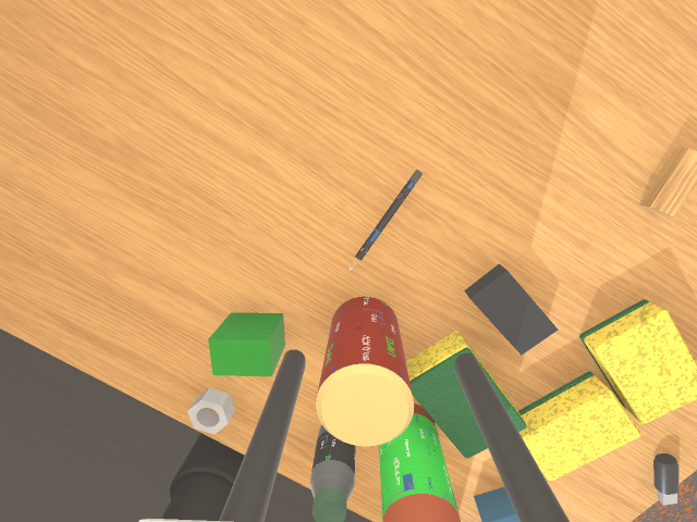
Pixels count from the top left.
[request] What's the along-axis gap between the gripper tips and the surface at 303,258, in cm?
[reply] 20.7 cm
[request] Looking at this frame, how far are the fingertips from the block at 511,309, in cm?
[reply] 23.4 cm
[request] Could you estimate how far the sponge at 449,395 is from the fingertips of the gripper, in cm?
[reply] 23.3 cm
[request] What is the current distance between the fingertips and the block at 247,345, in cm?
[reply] 20.4 cm
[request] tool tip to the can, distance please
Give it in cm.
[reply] 10.7 cm
